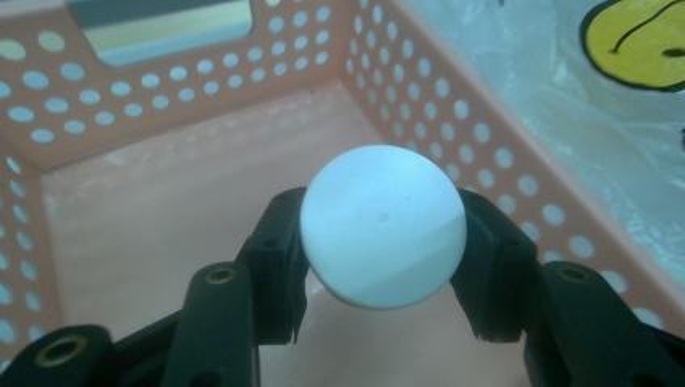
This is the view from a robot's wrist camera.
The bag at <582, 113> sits 25 centimetres from the camera.
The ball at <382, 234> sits 8 centimetres from the camera.
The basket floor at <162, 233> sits 19 centimetres from the camera.
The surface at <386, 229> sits 8 centimetres from the camera.
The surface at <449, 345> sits 18 centimetres from the camera.
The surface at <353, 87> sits 24 centimetres from the camera.
